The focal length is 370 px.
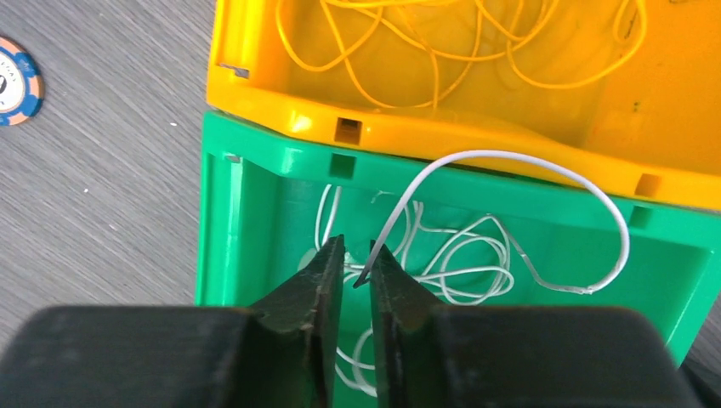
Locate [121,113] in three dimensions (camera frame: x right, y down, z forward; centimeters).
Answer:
(-11.4, -4.3, 17.2)

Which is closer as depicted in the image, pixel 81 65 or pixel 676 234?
pixel 676 234

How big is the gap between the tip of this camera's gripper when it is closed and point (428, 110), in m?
0.07

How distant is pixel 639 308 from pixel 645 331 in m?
0.12

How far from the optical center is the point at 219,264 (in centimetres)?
14.7

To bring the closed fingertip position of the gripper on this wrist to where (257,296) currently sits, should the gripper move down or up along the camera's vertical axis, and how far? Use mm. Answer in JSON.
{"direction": "down", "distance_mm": 28}

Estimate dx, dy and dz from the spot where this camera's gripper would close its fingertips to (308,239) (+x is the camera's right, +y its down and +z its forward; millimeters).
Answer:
(-25, 1, 41)

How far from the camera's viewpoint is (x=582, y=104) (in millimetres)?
172

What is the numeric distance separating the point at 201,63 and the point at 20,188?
0.11m

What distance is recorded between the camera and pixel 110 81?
168 millimetres

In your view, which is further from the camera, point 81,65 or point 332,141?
point 81,65

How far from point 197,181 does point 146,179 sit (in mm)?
25

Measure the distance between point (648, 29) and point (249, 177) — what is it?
0.558 feet

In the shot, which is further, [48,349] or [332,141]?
[332,141]

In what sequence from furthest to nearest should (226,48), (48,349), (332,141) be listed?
(226,48) → (332,141) → (48,349)

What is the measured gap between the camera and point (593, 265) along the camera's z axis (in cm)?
15.3

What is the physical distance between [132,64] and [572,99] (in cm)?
20.4

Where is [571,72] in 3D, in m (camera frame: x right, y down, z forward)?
(0.097, -0.061, 0.168)

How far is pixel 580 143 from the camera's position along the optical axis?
176 mm

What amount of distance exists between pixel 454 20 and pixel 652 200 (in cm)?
10.6

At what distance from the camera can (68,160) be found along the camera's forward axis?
0.18 metres

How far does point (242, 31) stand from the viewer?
0.13m

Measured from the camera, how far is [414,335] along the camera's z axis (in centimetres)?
4.3

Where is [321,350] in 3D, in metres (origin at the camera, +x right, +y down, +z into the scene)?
(-0.008, 0.030, 0.075)

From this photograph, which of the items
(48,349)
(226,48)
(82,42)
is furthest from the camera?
(82,42)

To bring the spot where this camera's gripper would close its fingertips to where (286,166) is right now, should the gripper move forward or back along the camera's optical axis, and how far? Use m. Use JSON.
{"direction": "back", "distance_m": 0.048}

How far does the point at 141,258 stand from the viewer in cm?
19.3
